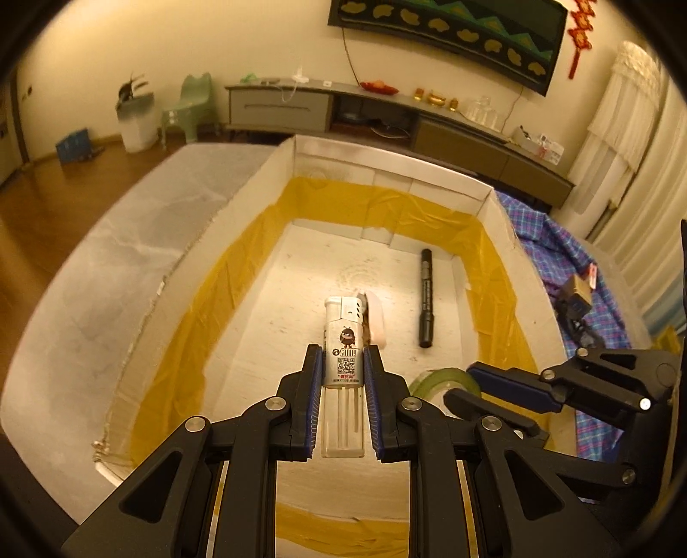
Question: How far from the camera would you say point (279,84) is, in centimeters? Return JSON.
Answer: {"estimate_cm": 112.3}

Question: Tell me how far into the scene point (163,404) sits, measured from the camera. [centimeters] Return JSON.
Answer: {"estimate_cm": 11.1}

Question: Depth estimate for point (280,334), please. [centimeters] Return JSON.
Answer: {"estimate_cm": 23.3}

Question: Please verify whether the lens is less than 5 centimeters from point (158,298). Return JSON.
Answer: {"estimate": false}

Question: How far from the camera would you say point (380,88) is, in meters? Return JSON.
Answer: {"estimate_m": 1.222}

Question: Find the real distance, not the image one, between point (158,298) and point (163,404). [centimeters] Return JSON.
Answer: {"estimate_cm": 6.1}

